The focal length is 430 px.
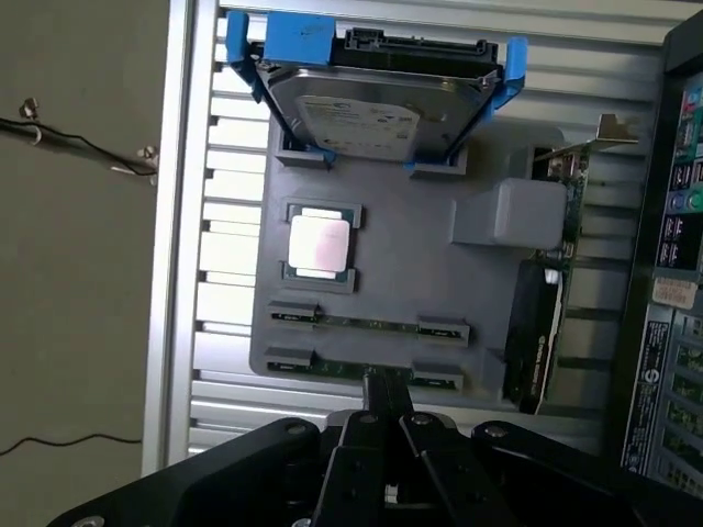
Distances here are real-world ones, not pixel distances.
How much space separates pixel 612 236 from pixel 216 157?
1.018 ft

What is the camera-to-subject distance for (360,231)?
323 millimetres

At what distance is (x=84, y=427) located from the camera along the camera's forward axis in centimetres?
124.0

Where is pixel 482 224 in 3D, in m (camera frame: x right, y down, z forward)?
(0.066, -0.022, 0.216)

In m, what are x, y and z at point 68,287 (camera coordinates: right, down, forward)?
(-0.798, 0.052, 1.211)

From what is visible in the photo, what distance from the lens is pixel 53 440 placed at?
4.108 ft

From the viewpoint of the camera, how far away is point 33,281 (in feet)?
3.996

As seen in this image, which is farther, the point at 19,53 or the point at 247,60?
the point at 19,53

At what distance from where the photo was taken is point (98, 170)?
1.178 meters

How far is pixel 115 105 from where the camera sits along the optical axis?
1.168 m

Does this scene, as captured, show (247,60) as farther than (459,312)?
No

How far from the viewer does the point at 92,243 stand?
1.196 metres

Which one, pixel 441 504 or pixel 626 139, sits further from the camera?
pixel 626 139

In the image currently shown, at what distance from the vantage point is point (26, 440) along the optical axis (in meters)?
1.257

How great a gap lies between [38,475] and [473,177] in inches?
60.94

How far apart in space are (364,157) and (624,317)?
22.4 centimetres

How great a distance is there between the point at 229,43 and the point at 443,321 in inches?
8.90
